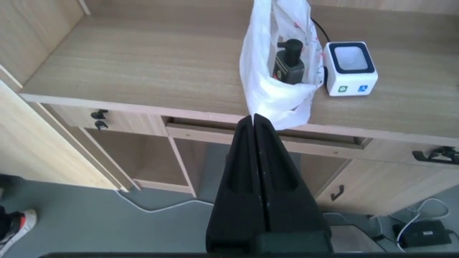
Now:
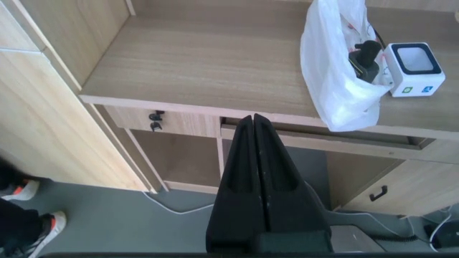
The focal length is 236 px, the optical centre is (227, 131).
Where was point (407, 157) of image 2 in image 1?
[352, 156]
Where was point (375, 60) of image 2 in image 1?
[305, 59]
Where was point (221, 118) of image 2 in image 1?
[163, 117]
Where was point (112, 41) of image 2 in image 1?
[63, 40]
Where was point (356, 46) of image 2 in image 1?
[279, 45]
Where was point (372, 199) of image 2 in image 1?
[333, 198]
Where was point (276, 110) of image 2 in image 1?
[211, 109]
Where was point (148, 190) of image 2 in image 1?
[118, 188]
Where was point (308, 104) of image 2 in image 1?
[242, 103]
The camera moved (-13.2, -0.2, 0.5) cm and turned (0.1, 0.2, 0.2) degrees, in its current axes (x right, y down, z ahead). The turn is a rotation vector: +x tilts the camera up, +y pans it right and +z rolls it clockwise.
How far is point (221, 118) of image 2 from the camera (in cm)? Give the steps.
In image 1: (163, 117)
Lens distortion: small
Corrected for the turn = (163, 117) rotated by (-0.1, -0.2, -0.2) degrees = (162, 118)
Parallax in x = 162 - 221 = -59 px
Pixels from centre = 162 - 227 = -65 px
Depth = (focal length * move right - pixels from centre * move ahead) / parallax = (236 * (-13.2) - (-65) * 0.5) / (-59) = (-3115.2 - (-32.5)) / (-59) = -3082.7 / (-59) = 52.2 cm
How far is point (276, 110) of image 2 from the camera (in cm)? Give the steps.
In image 1: (211, 109)
Lens distortion: small
Corrected for the turn = (211, 109) rotated by (-0.1, -0.2, -0.2) degrees = (210, 109)
Parallax in x = 210 - 276 = -66 px
Pixels from centre = 210 - 227 = -17 px
Depth = (focal length * move right - pixels from centre * move ahead) / parallax = (236 * (-13.2) - (-17) * 0.5) / (-66) = (-3115.2 - (-8.5)) / (-66) = -3106.7 / (-66) = 47.1 cm
